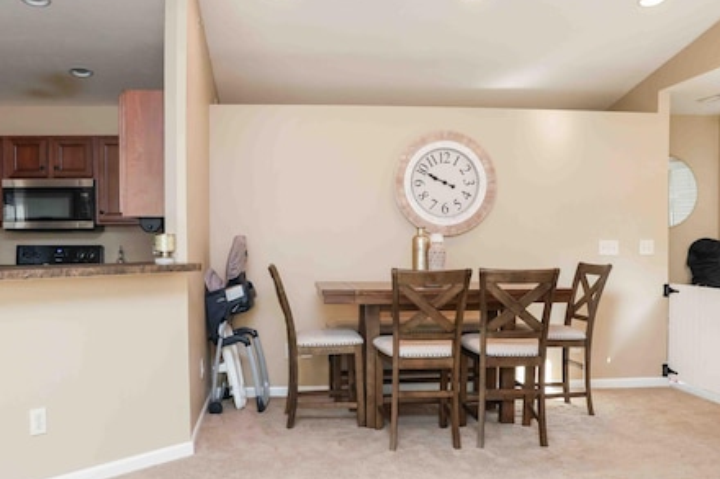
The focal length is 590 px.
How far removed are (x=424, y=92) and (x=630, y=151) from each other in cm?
166

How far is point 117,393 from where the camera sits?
2692mm

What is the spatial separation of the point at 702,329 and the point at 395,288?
2734mm

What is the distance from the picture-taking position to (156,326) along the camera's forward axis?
2863 mm

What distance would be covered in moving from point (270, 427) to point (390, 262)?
61.4 inches

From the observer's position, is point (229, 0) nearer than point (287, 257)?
Yes

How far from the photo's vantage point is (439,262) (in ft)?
13.1

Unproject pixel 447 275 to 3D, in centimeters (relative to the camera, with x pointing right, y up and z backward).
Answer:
(45, -19, -306)

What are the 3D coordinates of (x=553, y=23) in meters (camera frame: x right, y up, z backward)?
(1.28, 1.43, -4.04)

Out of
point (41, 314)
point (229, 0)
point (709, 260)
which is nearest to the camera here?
point (41, 314)

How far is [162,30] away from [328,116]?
1283 mm

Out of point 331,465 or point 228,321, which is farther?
point 228,321

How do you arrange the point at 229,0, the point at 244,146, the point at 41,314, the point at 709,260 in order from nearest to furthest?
1. the point at 41,314
2. the point at 229,0
3. the point at 244,146
4. the point at 709,260

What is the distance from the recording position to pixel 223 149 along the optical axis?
4285 mm

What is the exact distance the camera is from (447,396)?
325cm

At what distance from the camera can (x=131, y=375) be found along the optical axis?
2.75 metres

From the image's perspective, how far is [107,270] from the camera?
2.47m

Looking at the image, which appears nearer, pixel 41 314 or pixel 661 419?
pixel 41 314

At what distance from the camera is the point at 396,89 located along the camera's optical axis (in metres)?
4.74

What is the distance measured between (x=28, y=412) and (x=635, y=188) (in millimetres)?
4397

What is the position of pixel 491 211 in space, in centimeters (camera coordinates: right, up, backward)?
(100, 21, -456)

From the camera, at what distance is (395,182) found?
4.45m

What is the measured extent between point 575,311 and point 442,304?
1.50 metres
